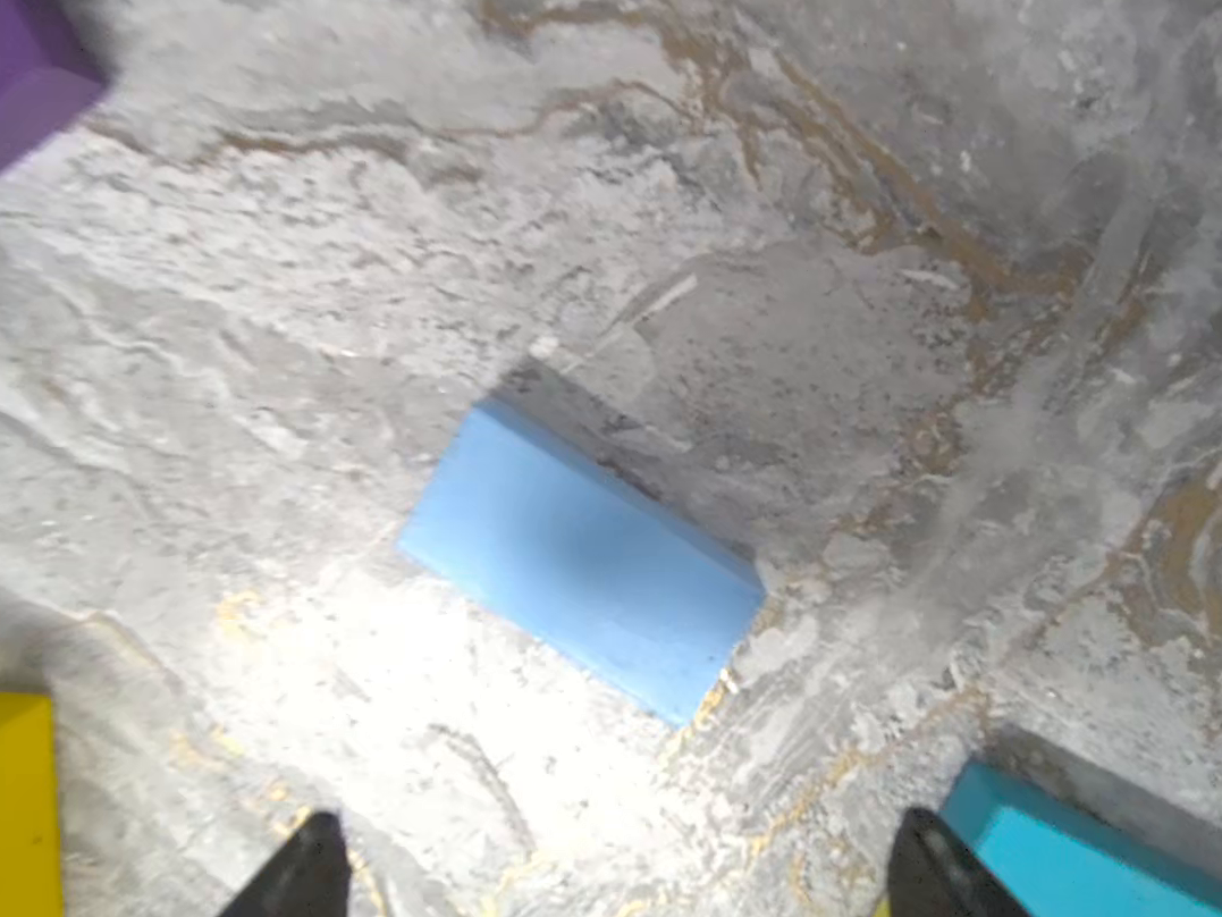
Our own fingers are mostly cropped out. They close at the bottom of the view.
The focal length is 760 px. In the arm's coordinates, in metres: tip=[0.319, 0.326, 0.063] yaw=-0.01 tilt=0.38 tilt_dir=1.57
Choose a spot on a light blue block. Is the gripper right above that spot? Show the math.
Light blue block: pixel (586, 561)
Where the gripper would land: (636, 717)
Offset right in the picture ≈ -0.008 m
Offset up in the picture ≈ 0.026 m
Picture right, in the arm's axes = (cos(yaw), sin(yaw)) = (cos(-0.01), sin(-0.01)) = (1.000, -0.010)
Picture up, in the arm's axes = (-sin(yaw), cos(yaw)) = (0.010, 1.000)
Move = offset right * picture right + offset up * picture up = -0.008 * (1.000, -0.010) + 0.026 * (0.010, 1.000) = (-0.008, 0.026) m
New position = tip + move = (0.319, 0.326) + (-0.008, 0.026) = (0.311, 0.352) m
Length of the move = sqrt((-0.008)^2 + 0.026^2) = 0.027 m
Lined up (within 0.02 m)? 0.027 >= 0.02, so no
